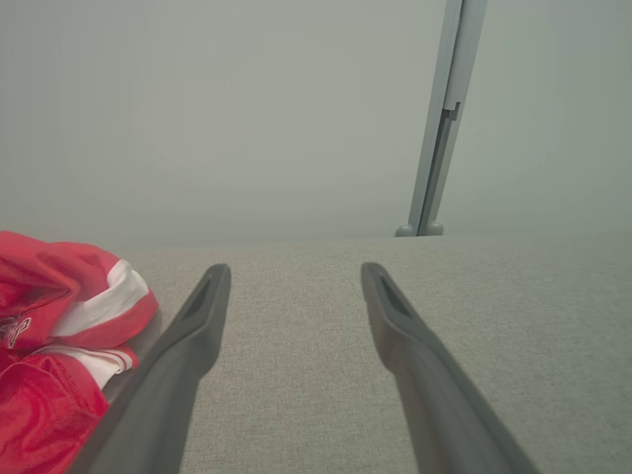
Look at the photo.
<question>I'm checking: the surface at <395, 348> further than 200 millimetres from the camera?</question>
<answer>No</answer>
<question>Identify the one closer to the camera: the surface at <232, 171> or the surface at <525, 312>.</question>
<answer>The surface at <525, 312></answer>
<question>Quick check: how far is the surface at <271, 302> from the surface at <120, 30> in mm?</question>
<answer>528 millimetres</answer>
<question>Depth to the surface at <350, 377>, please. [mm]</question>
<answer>245 millimetres</answer>
